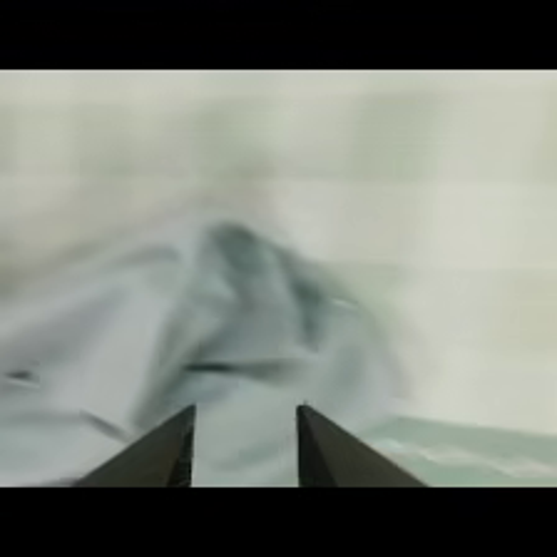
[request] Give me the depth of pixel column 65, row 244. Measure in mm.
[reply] Around 336mm.
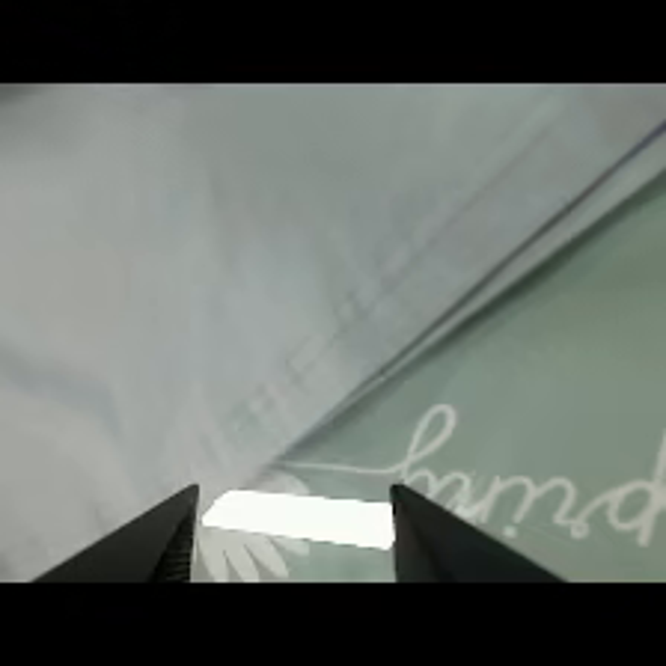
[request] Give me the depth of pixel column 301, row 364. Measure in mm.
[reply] Around 226mm.
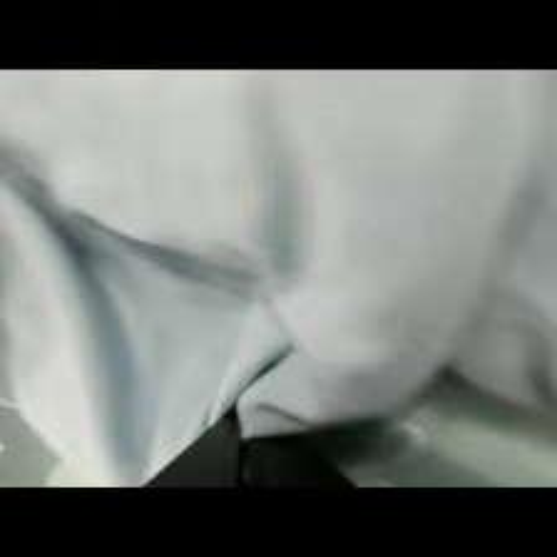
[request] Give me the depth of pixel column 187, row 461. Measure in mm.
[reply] Around 145mm.
